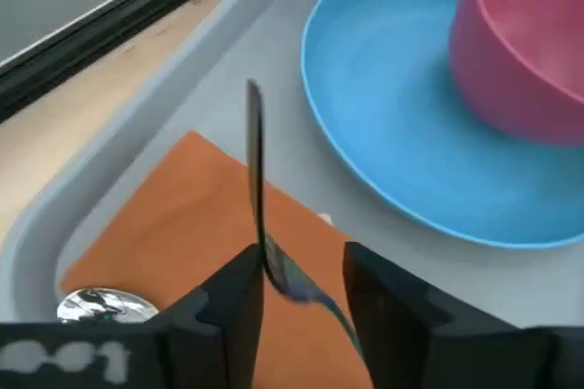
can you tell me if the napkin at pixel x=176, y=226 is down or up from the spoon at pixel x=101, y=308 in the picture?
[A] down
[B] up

[B]

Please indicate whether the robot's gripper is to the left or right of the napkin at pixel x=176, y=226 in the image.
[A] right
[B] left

[A]

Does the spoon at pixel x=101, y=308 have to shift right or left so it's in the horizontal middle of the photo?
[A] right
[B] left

[A]

